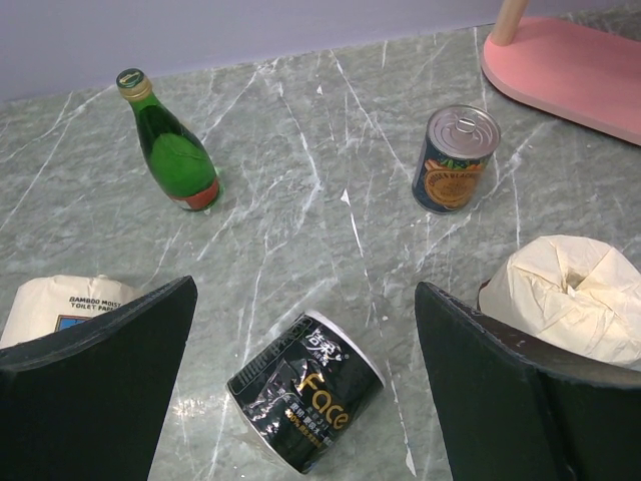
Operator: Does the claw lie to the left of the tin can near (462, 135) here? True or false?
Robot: True.
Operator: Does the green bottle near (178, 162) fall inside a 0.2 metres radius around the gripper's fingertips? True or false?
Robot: False.
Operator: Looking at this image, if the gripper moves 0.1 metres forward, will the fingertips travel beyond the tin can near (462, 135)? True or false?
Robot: False.
